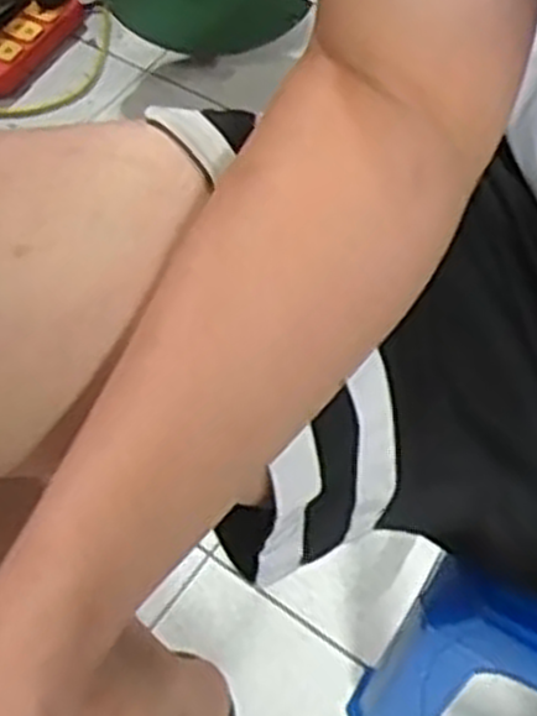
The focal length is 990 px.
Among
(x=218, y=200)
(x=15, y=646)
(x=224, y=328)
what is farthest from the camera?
(x=218, y=200)

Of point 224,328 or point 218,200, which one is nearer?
point 224,328

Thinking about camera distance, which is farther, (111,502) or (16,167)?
(16,167)

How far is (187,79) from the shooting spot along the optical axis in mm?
1068

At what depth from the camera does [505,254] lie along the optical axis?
1.355ft

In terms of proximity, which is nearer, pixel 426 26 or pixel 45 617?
pixel 45 617

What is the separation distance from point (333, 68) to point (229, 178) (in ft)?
0.180

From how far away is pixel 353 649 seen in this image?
0.746 meters

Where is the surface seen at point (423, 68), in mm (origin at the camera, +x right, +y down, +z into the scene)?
(53, -98, 329)

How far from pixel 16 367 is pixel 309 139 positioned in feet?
0.421

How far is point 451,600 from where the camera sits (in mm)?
539

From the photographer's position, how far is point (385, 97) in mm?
339

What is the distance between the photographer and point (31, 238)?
344 millimetres

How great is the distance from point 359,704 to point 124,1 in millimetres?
674

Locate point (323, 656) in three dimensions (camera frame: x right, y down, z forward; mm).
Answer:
(38, 210, 741)

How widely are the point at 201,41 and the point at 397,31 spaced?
78.3 centimetres

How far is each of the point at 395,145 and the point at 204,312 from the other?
88mm

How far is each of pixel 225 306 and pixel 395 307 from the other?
0.228 ft

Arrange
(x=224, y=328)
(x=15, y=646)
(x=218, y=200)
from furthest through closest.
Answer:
(x=218, y=200) > (x=224, y=328) > (x=15, y=646)

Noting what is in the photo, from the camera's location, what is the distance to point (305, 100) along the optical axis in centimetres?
35.0

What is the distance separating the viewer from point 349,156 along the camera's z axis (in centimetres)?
33.5

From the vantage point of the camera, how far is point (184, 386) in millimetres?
309

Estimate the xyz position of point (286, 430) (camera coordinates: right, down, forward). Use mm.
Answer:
(6, 24, 342)
